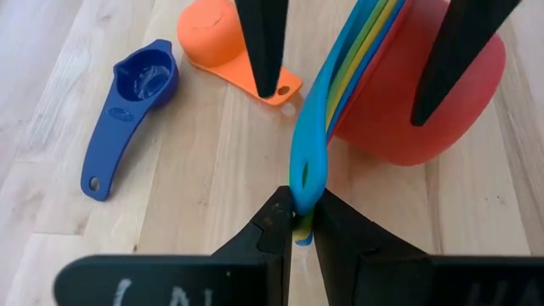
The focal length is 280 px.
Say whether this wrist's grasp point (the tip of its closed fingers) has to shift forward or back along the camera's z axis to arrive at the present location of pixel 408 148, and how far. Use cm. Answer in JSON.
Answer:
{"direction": "forward", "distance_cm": 2.1}

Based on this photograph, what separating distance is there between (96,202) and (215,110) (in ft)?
0.371

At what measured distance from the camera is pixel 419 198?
0.166 m

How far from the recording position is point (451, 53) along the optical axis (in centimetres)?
8.8

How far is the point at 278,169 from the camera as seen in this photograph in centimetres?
18.9

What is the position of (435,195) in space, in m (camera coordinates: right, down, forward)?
(0.098, 0.024, 0.165)

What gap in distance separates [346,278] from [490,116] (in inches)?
6.87

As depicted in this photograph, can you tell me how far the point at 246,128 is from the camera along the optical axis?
0.206 meters

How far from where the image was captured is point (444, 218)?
160mm

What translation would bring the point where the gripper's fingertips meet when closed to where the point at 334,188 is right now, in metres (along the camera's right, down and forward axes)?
(0.029, 0.002, 0.068)

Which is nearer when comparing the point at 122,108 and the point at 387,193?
the point at 387,193

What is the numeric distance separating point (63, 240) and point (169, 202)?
8.4 centimetres

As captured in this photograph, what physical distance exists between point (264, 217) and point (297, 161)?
2.9 cm

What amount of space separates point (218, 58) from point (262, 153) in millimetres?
90

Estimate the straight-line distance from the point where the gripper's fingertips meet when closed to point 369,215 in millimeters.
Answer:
78

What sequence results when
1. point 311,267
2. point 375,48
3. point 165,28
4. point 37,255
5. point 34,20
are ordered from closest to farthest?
point 375,48 → point 311,267 → point 37,255 → point 165,28 → point 34,20

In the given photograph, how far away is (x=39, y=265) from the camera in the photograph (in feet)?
0.635

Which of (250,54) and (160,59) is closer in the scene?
(250,54)

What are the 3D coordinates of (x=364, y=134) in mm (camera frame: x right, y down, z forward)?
(43, -10, 131)

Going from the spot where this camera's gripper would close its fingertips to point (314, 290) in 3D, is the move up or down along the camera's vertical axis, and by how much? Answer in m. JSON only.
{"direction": "down", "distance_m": 0.059}

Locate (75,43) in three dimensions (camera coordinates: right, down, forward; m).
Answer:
(-0.204, -0.114, 0.279)

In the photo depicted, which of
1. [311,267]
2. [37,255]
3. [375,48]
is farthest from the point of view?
[37,255]

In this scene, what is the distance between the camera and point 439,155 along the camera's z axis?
0.174 metres

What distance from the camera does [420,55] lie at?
10.5 centimetres

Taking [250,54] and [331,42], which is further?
[331,42]

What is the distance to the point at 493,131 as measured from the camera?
173mm

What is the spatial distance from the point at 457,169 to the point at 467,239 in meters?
0.042
